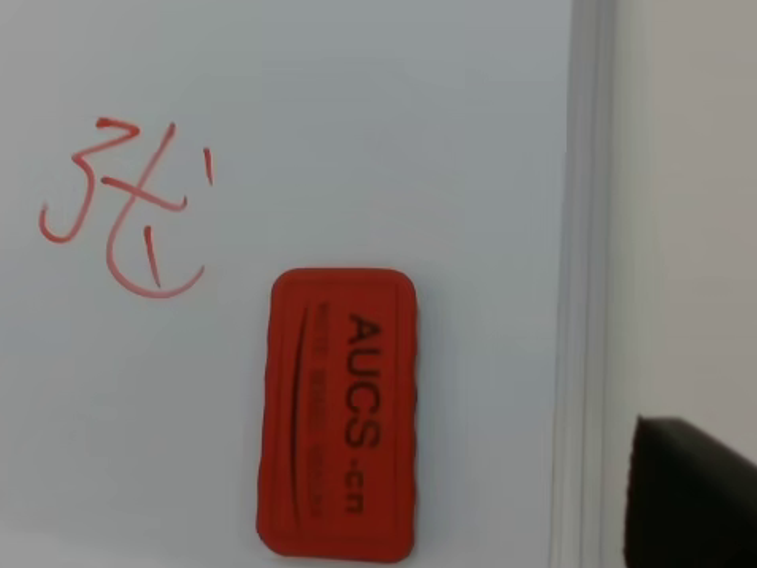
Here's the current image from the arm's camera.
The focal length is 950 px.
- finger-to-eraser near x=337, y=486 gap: 9.1 inches
